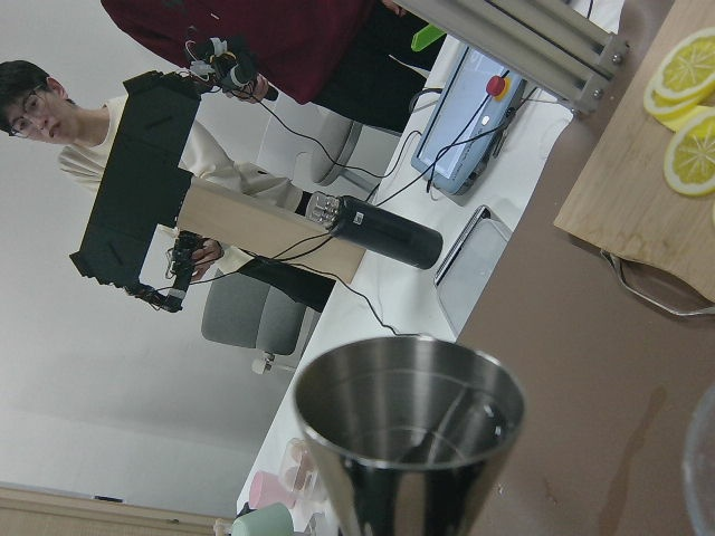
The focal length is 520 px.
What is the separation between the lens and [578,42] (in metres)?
0.449

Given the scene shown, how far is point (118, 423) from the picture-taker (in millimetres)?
2499

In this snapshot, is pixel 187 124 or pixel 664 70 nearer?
pixel 664 70

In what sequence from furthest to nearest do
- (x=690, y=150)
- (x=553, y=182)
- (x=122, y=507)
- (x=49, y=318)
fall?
(x=49, y=318) → (x=122, y=507) → (x=553, y=182) → (x=690, y=150)

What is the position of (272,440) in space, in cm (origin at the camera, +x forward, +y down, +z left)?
(133.5, 43.6, 22.1)

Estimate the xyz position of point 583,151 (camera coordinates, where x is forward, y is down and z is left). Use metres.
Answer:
(0.472, -0.109, -0.205)

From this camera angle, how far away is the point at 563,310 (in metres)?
0.438

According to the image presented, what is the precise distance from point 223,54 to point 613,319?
2.973 feet

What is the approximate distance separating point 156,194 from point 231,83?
279 millimetres

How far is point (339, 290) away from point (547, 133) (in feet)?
2.137

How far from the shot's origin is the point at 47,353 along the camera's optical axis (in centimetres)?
230.9

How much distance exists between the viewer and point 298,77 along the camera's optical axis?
4.610ft

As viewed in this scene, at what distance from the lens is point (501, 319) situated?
508 mm

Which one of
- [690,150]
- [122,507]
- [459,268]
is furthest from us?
[122,507]

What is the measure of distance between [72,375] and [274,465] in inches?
61.39

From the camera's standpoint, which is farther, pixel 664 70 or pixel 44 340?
pixel 44 340

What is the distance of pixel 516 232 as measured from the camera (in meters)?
0.527

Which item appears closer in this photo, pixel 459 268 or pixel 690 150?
pixel 690 150

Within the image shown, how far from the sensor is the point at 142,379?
8.118ft

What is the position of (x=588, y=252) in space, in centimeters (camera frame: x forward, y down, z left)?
(43.5, -1.5, -19.2)

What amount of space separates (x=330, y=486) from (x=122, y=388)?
2.563 meters

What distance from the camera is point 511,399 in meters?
0.205

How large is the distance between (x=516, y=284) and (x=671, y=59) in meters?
0.223
